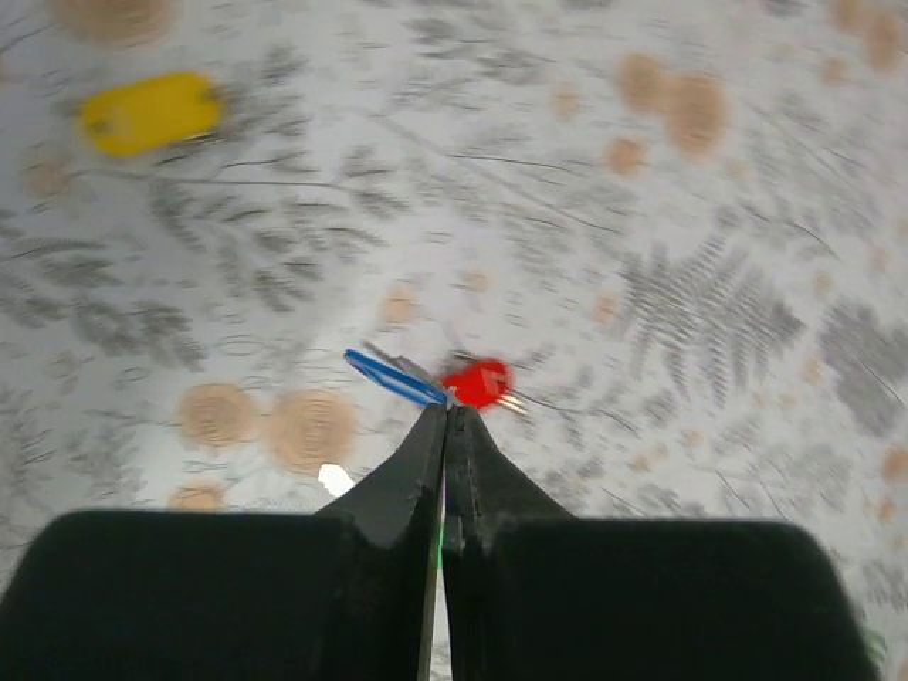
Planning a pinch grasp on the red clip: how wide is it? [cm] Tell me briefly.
2.2 cm wide.
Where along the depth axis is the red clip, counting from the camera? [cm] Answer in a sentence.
Its depth is about 26.7 cm.
